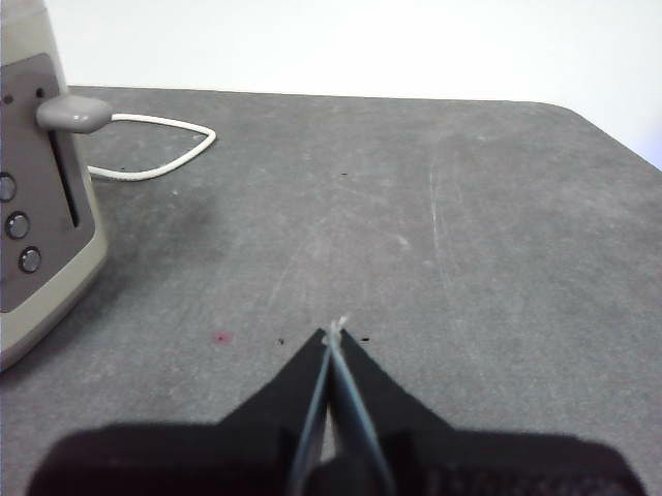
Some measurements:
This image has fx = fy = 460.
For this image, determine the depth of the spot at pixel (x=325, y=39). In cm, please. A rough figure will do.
69 cm
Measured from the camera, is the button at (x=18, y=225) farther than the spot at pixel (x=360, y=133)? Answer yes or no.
No
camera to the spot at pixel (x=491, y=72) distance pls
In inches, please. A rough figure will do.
28 in
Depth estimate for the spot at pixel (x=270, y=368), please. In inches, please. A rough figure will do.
11 in
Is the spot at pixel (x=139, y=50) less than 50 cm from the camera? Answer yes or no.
No
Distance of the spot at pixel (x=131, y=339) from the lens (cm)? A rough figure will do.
29 cm
